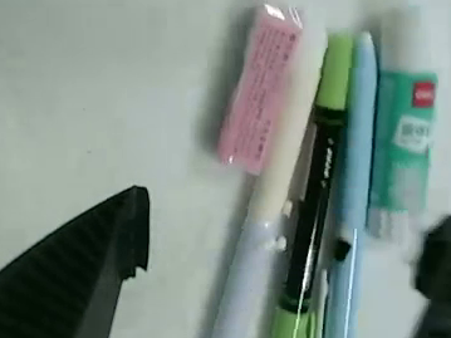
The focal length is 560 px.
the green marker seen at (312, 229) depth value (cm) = 22.4
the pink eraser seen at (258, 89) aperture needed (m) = 0.018
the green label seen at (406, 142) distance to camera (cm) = 21.4
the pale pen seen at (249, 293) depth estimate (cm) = 22.7
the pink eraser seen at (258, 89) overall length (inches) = 2.4
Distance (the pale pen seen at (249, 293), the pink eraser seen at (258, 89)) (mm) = 82
